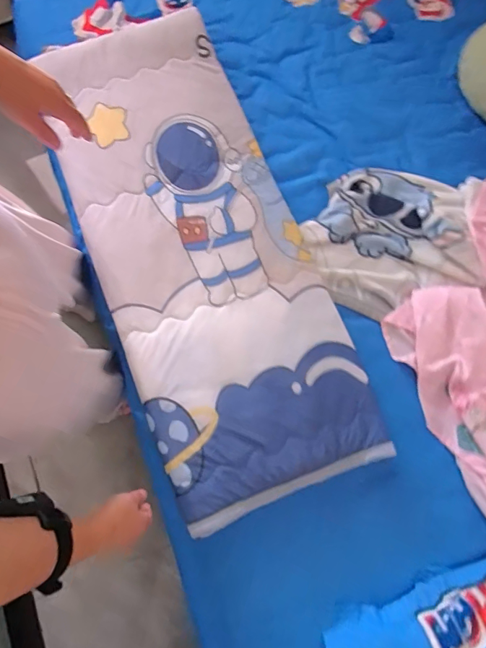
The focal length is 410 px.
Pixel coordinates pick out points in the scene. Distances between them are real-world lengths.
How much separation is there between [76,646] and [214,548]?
1.815 ft

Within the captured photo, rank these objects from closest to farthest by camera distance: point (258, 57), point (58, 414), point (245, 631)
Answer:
point (58, 414)
point (245, 631)
point (258, 57)

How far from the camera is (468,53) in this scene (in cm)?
81.7

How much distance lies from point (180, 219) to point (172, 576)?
0.858 meters

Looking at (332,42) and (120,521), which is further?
(332,42)

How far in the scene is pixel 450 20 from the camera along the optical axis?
880 millimetres

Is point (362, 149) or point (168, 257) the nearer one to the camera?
point (168, 257)

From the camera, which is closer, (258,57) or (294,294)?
(294,294)

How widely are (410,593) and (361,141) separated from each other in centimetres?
79.6

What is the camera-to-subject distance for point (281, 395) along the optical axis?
698 millimetres

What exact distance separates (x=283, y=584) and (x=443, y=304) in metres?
0.545

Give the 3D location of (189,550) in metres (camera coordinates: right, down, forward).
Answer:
(-0.102, 0.399, 0.759)

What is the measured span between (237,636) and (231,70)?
102.2 centimetres

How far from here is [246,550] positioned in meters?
0.753

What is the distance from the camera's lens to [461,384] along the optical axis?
0.739m

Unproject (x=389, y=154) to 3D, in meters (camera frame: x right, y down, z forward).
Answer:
(0.287, -0.345, 0.840)

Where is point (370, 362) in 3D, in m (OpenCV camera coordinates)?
(0.224, 0.064, 0.782)

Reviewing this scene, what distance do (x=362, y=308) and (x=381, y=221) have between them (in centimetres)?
17.4

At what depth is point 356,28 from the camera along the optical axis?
0.850 m

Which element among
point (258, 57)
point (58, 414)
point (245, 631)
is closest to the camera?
point (58, 414)

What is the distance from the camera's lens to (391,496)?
2.466 ft

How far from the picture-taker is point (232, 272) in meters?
0.732

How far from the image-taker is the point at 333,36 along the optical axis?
846 millimetres
